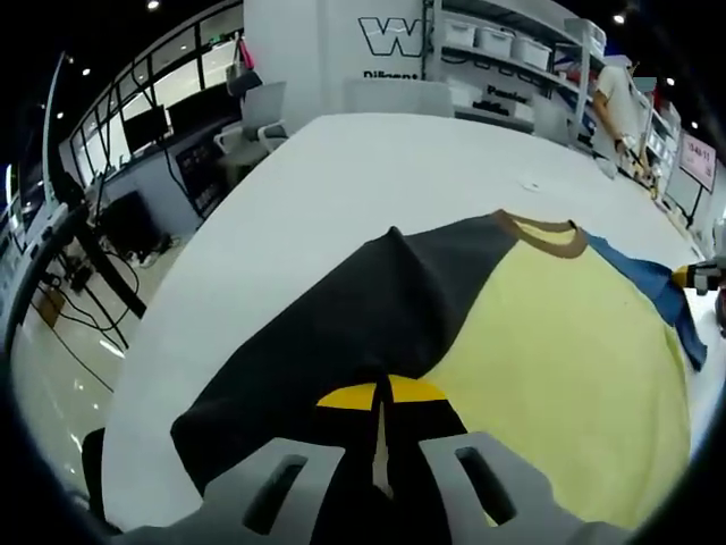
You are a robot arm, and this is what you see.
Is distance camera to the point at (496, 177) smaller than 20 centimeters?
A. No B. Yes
A.

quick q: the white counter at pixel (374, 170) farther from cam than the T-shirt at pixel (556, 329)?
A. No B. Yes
B.

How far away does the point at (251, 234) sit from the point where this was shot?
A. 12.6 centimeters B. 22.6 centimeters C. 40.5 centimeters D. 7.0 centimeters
B.

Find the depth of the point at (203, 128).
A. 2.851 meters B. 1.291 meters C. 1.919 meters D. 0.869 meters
B.

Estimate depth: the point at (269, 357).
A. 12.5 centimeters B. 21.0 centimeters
A.

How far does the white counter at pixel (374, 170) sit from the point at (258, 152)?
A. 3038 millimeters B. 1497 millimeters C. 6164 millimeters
B.

